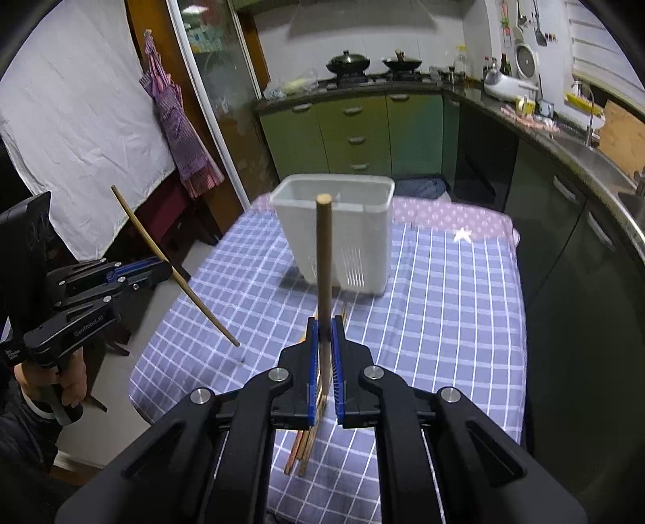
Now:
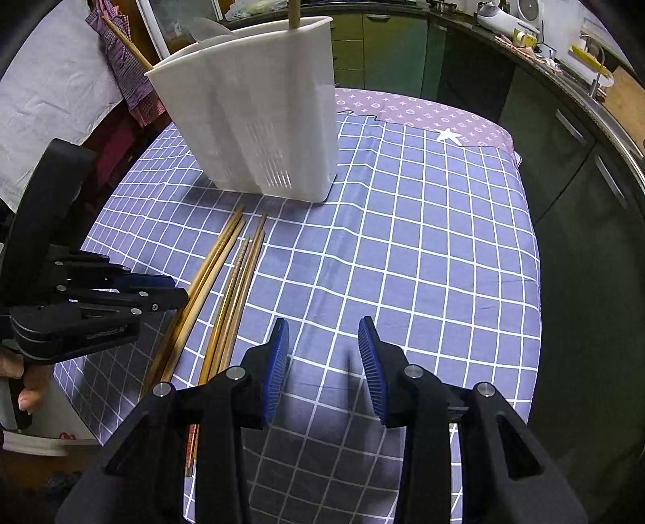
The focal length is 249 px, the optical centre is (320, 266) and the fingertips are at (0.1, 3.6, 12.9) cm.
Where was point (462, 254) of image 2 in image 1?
[468, 330]
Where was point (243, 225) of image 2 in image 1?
[331, 309]
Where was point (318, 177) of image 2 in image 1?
[382, 280]
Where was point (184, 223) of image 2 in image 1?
[283, 304]
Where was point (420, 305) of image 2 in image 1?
[440, 369]
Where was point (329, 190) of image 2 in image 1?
[386, 285]
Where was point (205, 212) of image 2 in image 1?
[299, 296]
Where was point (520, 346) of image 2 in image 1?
[506, 395]
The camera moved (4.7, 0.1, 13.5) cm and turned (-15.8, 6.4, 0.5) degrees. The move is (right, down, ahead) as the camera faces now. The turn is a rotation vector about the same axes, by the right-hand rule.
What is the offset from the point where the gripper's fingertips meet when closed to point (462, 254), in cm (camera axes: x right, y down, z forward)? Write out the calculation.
Same point in image 1: (468, 330)
Lens distortion: too large to triangulate
Depth by eye ≈ 19.0 cm
Right of the camera ≈ 12.3 cm
Down from the camera ≈ -1.0 cm
Offset = (right, down, depth) - fingertips = (12.3, -1.0, 19.0) - (0.1, 3.6, 12.9) = (12.2, -4.6, 6.1) cm
Would the fingertips close on that exact spot? no
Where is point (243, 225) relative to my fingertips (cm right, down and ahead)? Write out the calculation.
Same point in image 1: (331, 309)
Lens distortion: small
Without the rotation = (331, 309) rotated by (15.8, -6.4, -0.5) degrees = (303, 240)
Disparity in x = 303 - 243 = 60 px
Pixels from centre = 303 - 320 = -17 px
Depth = (focal length · move right - pixels from centre · move ahead) / disparity = (249 · 4.7 - (-17) · 13.5) / 60 = (1170.3 - (-229.5)) / 60 = 1399.8 / 60 = 23.3 cm
Right of the camera ≈ -7.5 cm
Down from the camera ≈ -4.0 cm
Offset = (right, down, depth) - fingertips = (-7.5, -4.0, 23.3) - (0.1, 3.6, 12.9) = (-7.6, -7.6, 10.4) cm
Would the fingertips close on that exact spot? no
